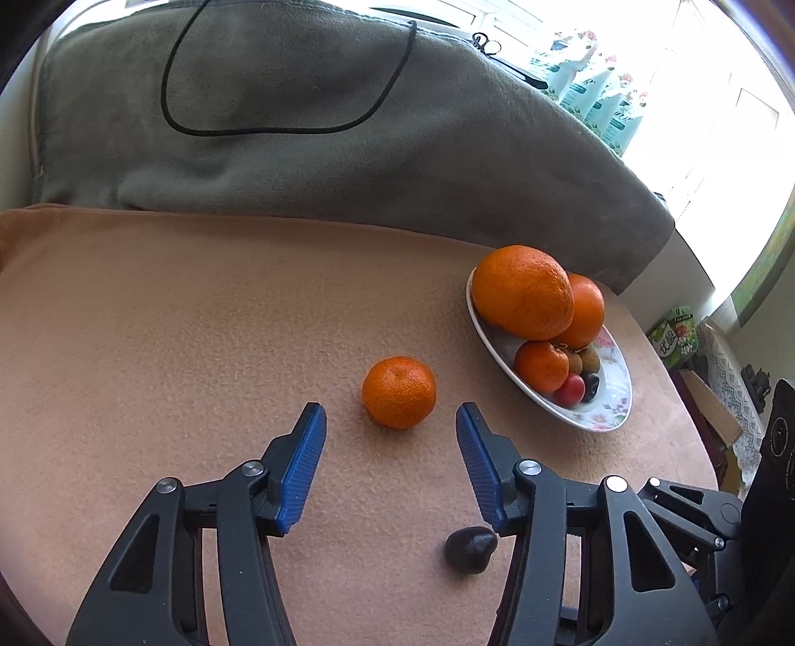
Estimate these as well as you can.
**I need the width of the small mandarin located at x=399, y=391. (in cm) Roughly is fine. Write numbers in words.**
four centimetres

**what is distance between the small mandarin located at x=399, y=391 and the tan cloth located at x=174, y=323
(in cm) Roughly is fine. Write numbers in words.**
thirteen centimetres

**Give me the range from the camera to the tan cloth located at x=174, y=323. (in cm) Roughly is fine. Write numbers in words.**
fifteen centimetres

